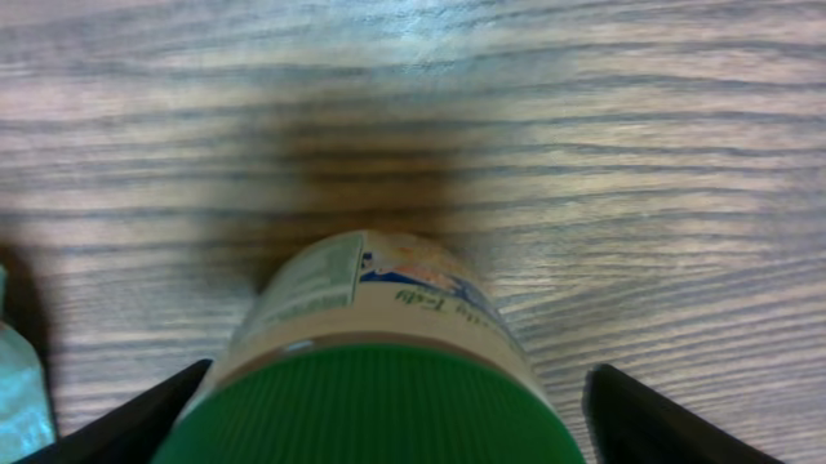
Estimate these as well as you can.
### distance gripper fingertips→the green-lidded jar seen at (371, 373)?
0.04 m

